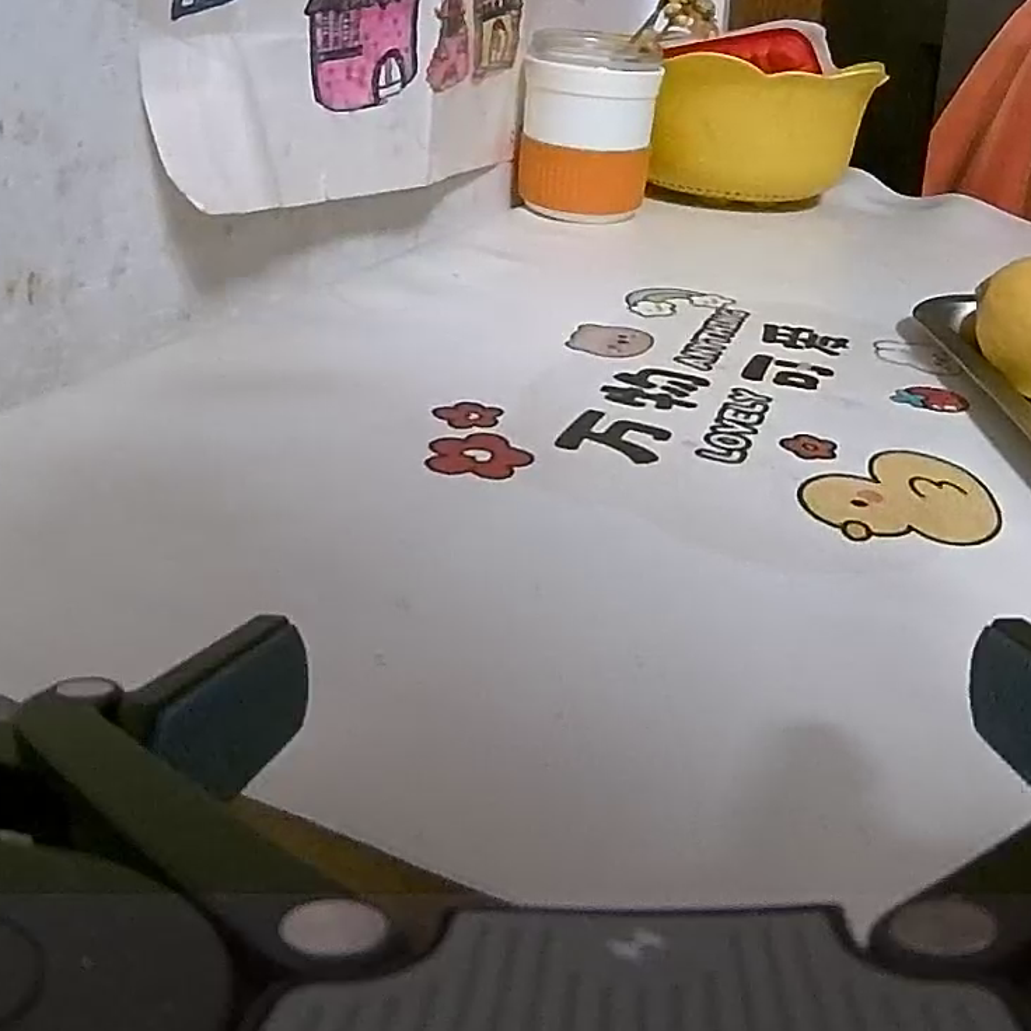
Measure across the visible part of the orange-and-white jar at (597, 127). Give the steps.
Real span ≈ 7.8 cm
Opposite edges: (520, 120), (651, 133)
Span in the image = √((651 - 520)² + (133 - 120)²) = 132 px
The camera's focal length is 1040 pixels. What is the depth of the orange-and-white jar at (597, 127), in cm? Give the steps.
Depth = focal length × real span / span in the image = 1040 × 7.8 / 132 = 61.5 cm
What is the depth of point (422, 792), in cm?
17.0
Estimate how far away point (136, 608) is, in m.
0.204
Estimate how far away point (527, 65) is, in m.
0.597
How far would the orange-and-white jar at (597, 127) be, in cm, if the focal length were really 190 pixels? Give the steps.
Depth = focal length × real span / span in the image = 190 × 7.8 / 132 = 11.2 cm
